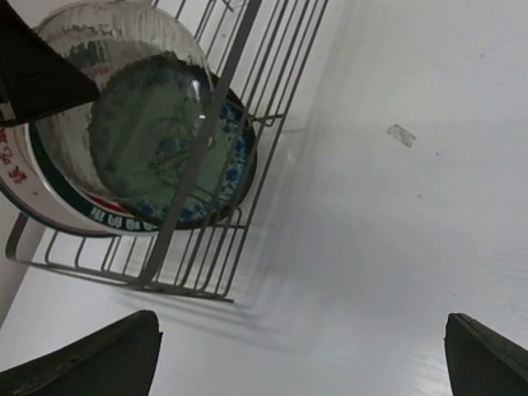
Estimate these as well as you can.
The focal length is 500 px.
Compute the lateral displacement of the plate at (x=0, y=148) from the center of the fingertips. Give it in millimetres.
left: 269

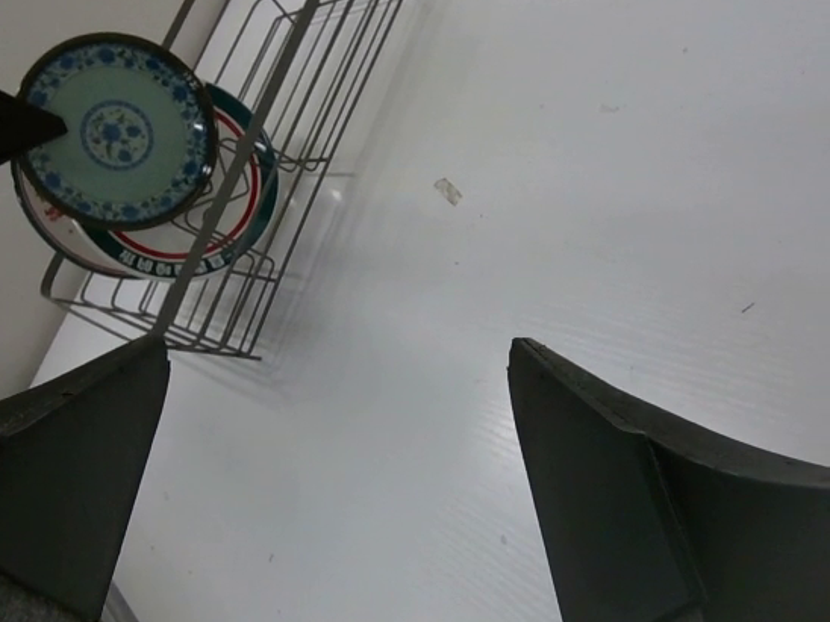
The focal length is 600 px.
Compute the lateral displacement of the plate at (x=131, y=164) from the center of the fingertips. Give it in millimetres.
left: 174

